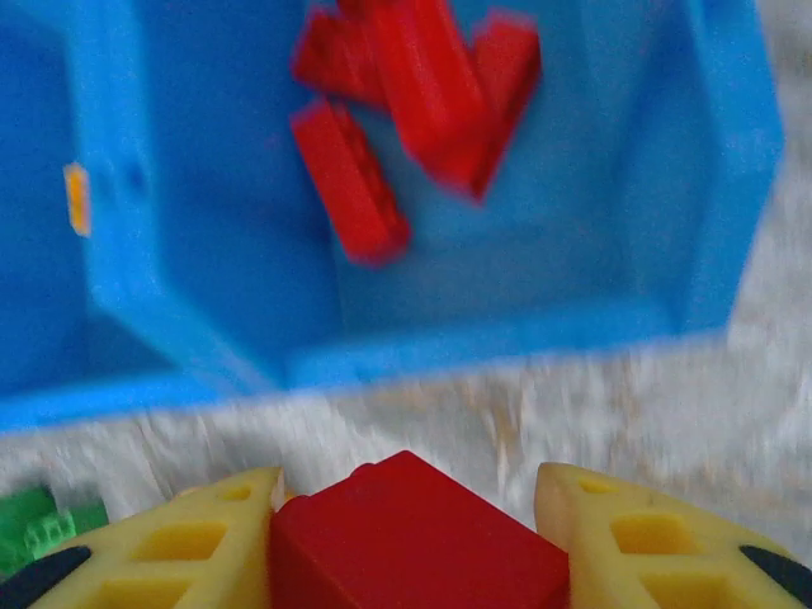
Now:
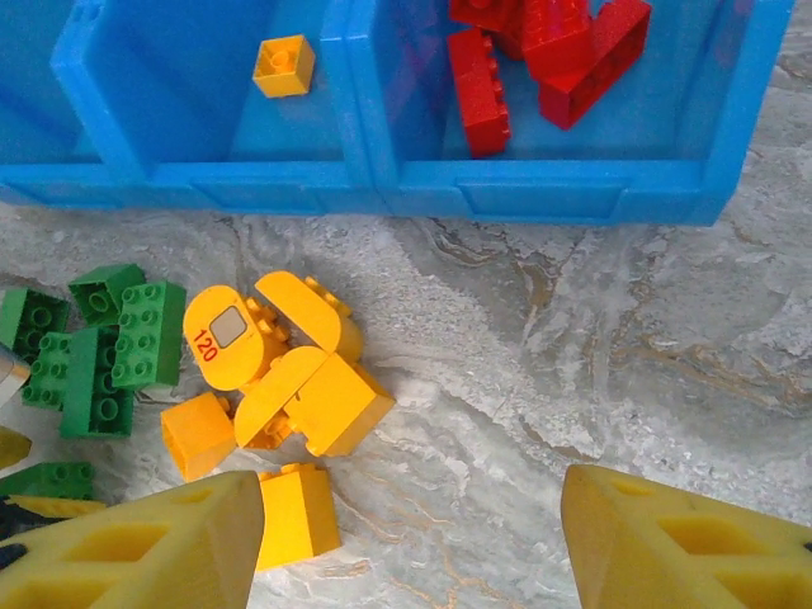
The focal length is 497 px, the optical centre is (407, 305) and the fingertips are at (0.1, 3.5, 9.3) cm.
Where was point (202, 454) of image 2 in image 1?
out of view
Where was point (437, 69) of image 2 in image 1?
[289, 177]
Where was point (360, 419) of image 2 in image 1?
out of view
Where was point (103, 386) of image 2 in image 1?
out of view
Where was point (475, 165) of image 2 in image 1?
[375, 352]
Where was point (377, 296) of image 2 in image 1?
[319, 473]
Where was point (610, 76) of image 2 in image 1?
[511, 123]
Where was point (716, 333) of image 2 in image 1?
[724, 446]
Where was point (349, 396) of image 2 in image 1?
out of view
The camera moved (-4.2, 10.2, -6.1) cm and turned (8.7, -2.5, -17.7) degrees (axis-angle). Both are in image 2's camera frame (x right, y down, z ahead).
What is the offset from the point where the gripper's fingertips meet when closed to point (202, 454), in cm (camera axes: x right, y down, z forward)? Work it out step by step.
In image 1: out of view, so can't triangulate
Estimated depth ≈ 25.9 cm
Right of the camera ≈ -10.8 cm
Down from the camera ≈ 7.9 cm
From the fingertips = (right, down, depth) − fingertips = (-10.8, 7.9, 25.9) − (0.1, 3.5, 9.3) = (-10.9, 4.4, 16.6) cm
Is that point where the fingertips would close? no
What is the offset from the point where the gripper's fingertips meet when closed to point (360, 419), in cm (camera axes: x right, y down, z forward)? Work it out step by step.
In image 1: out of view, so can't triangulate
Estimated depth ≈ 23.9 cm
Right of the camera = (x − centre x) × depth ÷ focal length = (360 − 407) × 23.9 ÷ 497 = -2.3 cm
Down from the camera = (y − centre y) × depth ÷ focal length = (419 − 305) × 23.9 ÷ 497 = 5.5 cm
From the fingertips = (right, down, depth) − fingertips = (-2.3, 5.5, 23.9) − (0.1, 3.5, 9.3) = (-2.4, 2.0, 14.6) cm
Is that point where the fingertips would close? no
